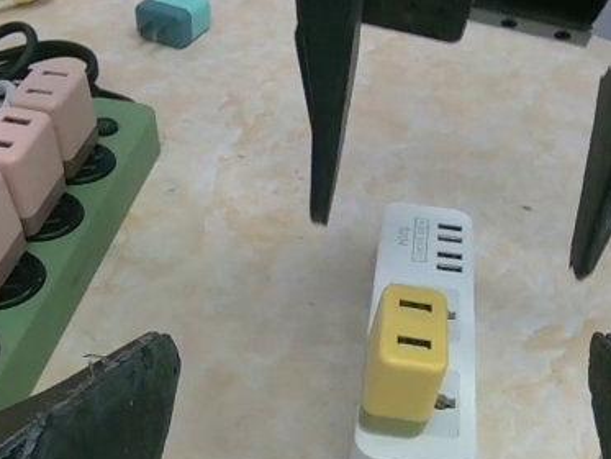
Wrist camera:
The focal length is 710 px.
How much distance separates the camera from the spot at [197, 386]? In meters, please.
Around 0.32 m.
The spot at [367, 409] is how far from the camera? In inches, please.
It's roughly 10 in from the lens.
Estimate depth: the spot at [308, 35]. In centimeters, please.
Close to 21 cm.
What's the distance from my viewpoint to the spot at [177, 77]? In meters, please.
I'd estimate 0.53 m.
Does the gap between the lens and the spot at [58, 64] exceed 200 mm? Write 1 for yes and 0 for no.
1
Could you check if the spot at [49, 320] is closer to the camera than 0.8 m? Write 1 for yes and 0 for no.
1
